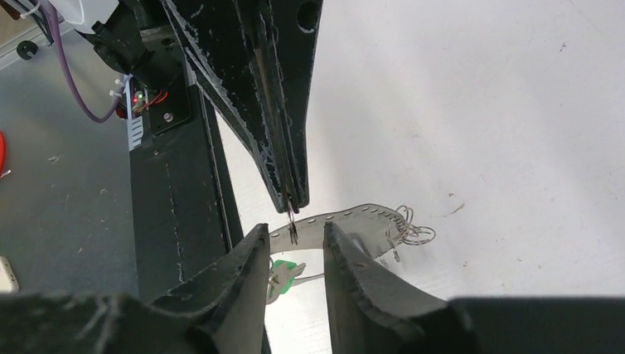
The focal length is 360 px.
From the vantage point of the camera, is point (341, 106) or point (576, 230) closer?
point (576, 230)

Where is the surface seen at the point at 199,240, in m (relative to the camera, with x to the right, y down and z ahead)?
(-0.142, 0.080, 0.439)

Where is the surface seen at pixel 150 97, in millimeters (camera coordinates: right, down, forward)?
(-253, -124, 550)

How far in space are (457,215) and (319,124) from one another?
193 millimetres

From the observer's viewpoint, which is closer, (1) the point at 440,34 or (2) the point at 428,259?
(2) the point at 428,259

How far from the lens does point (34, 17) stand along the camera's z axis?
0.696m

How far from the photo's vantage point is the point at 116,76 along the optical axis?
2.003 ft

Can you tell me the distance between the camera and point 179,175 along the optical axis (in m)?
0.486

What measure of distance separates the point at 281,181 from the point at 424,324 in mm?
112

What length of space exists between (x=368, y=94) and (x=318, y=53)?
0.103m

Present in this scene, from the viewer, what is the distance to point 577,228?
0.331 meters

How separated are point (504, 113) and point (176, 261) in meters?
0.416

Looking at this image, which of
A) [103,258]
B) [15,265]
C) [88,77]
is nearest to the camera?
[103,258]

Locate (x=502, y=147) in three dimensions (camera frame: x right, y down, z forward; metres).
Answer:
(0.196, -0.030, 0.377)

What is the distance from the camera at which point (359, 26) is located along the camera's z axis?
0.492 metres

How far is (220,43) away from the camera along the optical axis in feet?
0.367

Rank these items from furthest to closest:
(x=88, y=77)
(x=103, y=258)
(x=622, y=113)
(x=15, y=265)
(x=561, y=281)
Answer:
(x=88, y=77) → (x=15, y=265) → (x=103, y=258) → (x=622, y=113) → (x=561, y=281)

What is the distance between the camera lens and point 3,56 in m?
0.750

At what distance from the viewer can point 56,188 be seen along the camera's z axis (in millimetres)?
552

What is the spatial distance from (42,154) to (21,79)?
0.748 ft

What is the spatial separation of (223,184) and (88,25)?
0.851 ft

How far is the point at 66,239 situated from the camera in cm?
50.7

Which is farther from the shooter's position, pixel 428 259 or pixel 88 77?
pixel 88 77
